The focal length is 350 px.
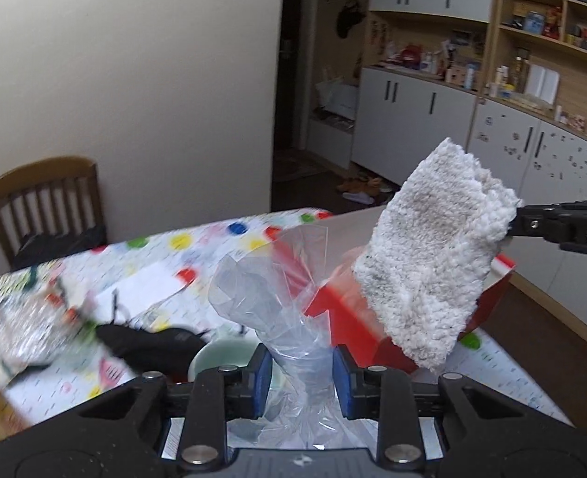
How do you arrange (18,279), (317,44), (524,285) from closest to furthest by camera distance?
(18,279) < (524,285) < (317,44)

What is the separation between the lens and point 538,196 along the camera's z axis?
1556 millimetres

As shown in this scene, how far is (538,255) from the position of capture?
162.4 cm

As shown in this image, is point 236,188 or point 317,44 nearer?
point 236,188

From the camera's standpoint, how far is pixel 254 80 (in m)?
1.259

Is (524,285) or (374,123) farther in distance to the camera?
(374,123)

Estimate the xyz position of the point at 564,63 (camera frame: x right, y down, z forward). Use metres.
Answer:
(1.589, -1.096, 1.391)

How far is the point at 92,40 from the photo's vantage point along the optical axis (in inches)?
33.63

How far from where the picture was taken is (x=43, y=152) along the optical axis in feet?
3.052

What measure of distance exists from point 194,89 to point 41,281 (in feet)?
2.994

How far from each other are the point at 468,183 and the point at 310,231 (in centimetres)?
28.3

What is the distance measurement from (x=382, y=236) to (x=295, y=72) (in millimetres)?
3185

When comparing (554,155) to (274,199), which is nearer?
(554,155)

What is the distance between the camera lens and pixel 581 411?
1.034m

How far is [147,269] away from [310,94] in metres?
2.899

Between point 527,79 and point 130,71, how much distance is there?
213.3 centimetres

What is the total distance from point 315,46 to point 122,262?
2935 millimetres

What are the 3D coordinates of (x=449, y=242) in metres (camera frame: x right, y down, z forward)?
(0.100, 0.001, 0.209)

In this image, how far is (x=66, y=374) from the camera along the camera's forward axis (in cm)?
34.3

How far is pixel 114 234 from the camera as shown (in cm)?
123.0

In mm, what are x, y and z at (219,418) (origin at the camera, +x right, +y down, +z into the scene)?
(-17, 41, 71)

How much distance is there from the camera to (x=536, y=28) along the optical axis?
1.359m

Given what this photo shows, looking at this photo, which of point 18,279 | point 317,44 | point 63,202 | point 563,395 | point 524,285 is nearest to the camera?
point 18,279
